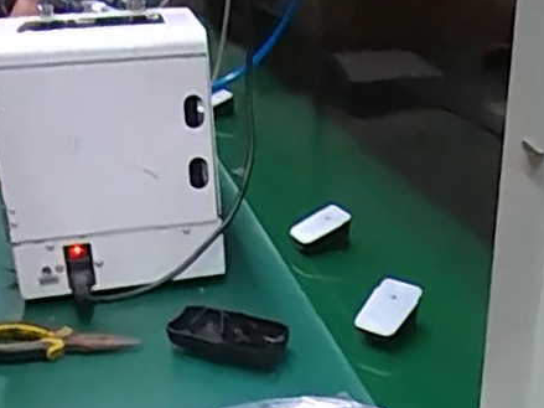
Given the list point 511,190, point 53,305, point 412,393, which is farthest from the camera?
point 53,305

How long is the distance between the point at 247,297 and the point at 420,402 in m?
0.222

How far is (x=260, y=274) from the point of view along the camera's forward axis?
895 millimetres

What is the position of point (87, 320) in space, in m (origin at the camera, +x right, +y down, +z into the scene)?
(-0.186, 0.117, 0.792)

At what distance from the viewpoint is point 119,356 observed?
2.449 ft

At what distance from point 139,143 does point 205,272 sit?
157 millimetres

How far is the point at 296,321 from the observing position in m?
0.788

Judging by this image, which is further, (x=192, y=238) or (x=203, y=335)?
(x=192, y=238)

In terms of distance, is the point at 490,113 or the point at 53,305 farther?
the point at 490,113

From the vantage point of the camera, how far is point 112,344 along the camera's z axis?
2.439ft

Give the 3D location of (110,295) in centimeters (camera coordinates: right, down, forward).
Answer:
(-16.7, 9.5, 81.5)

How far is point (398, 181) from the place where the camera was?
1426 millimetres

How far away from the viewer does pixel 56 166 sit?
2.622 feet

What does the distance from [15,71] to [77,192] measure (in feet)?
0.455

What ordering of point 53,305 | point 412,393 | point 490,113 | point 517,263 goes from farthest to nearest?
point 490,113 → point 53,305 → point 412,393 → point 517,263

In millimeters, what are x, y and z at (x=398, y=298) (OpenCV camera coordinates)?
(126, 94, 769)

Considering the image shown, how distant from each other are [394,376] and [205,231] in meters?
0.251

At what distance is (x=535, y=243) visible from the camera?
35.4 centimetres

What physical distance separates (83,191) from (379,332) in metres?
0.333

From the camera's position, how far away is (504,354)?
42.4 cm

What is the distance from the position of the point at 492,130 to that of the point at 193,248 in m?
0.922

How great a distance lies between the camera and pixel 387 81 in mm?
1762
